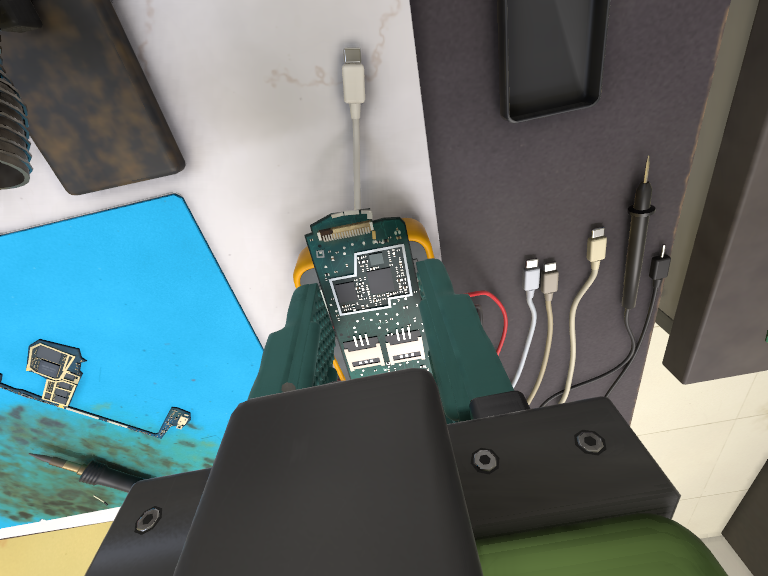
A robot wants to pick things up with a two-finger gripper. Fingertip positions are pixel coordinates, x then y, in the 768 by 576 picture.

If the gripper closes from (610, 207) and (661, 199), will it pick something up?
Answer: Yes

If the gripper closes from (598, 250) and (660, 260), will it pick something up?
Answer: No

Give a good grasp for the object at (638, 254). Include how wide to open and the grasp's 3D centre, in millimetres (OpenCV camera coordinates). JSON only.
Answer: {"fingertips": [[596, 272], [663, 241]], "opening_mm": 46, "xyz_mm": [166, -21, 253]}

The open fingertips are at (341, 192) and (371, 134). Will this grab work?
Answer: No

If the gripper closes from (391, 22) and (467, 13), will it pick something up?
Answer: No

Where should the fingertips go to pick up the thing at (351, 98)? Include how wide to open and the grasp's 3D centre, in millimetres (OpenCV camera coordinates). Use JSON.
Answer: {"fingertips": [[307, 147], [402, 140]], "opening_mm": 50, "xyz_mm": [-15, -76, 197]}

